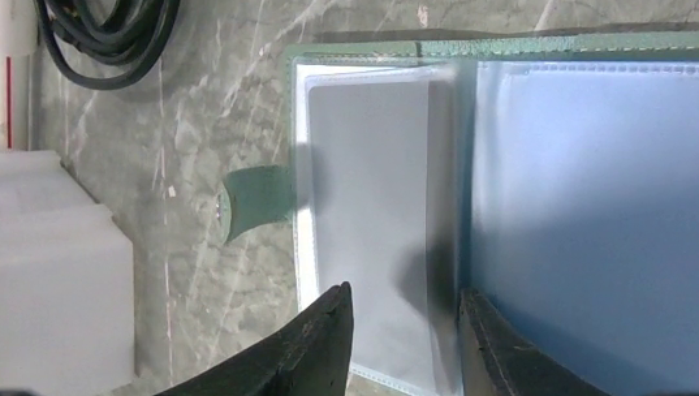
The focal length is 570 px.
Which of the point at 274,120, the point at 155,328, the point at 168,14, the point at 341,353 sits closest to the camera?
the point at 341,353

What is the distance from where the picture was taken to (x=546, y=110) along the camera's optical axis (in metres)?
0.124

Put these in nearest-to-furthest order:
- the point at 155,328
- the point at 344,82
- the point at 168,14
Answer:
1. the point at 344,82
2. the point at 168,14
3. the point at 155,328

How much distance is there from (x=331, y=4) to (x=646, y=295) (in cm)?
12.6

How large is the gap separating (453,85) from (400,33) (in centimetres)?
2.7

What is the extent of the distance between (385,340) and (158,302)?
193mm

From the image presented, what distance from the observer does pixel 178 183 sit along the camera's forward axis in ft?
0.929

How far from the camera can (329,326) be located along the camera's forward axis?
113mm

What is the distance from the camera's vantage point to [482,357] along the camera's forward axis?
9.2 centimetres

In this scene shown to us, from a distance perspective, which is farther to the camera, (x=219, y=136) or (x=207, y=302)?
(x=207, y=302)

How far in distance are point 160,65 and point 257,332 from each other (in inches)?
5.18

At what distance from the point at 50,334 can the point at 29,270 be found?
0.137 feet

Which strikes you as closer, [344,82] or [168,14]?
[344,82]

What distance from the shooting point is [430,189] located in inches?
5.93

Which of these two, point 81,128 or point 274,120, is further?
point 81,128

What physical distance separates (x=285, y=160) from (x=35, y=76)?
30.3cm

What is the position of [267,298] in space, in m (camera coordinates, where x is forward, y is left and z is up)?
(0.237, 0.033, -0.042)

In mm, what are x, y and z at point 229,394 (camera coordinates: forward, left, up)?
(80, 16, -27)

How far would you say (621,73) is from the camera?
110 millimetres

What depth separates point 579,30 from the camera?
12.0 centimetres

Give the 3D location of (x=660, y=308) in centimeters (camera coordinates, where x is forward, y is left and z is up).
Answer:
(10.9, -6.5, -2.3)

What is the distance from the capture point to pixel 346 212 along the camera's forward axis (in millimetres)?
177

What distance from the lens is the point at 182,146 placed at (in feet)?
0.899
